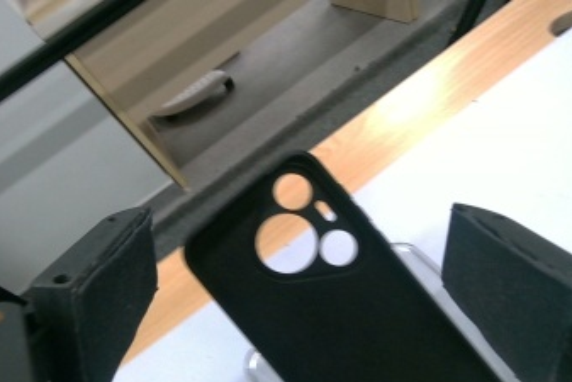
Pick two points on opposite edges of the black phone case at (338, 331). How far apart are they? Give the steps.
True span ≈ 7.9 cm
Edges: (283, 378), (409, 272)
Apparent span = sqrt((409 - 283)^2 + (378 - 272)^2) = 165 px
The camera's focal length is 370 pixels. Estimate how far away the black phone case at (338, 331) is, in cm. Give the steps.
Depth = focal length * true span / apparent span = 370 * 7.9 / 165 = 17.7 cm
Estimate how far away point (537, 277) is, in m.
0.066
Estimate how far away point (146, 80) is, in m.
1.198
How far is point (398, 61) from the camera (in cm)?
141.0
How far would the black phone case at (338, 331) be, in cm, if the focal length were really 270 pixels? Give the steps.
Depth = focal length * true span / apparent span = 270 * 7.9 / 165 = 12.9 cm
